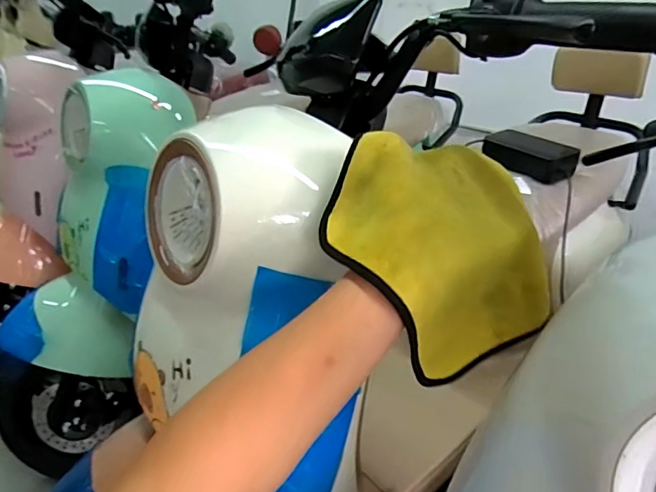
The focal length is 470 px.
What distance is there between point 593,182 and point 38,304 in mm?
1200

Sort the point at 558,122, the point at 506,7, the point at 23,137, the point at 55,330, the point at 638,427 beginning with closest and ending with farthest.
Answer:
1. the point at 638,427
2. the point at 506,7
3. the point at 55,330
4. the point at 23,137
5. the point at 558,122

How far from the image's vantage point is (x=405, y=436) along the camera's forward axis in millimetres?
909

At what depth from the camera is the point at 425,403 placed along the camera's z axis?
0.920 metres

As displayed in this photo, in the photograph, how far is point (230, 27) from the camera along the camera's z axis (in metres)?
2.532

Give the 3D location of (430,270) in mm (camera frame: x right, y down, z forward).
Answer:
(84, 20, 385)

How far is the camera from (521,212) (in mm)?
470

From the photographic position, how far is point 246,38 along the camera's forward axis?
8.552 feet

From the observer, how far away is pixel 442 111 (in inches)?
59.98

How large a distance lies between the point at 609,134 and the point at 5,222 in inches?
65.19

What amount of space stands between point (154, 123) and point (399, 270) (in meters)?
0.969

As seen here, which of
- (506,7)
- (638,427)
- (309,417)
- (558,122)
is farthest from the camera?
(558,122)

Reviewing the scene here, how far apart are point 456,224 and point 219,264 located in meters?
0.232

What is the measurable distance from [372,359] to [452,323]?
0.364ft

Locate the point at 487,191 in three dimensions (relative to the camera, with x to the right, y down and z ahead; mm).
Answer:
(157, -53, 463)

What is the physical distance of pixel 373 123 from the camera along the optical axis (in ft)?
2.020

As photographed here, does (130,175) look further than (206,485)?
Yes

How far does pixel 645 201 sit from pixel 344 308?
5.988 ft

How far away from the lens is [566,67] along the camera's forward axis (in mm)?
1219

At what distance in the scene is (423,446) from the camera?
91.7 cm

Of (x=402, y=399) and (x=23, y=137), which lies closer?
(x=402, y=399)

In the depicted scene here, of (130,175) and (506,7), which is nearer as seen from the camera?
(506,7)

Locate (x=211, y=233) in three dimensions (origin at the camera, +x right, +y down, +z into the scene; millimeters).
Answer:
(-119, -13, 475)
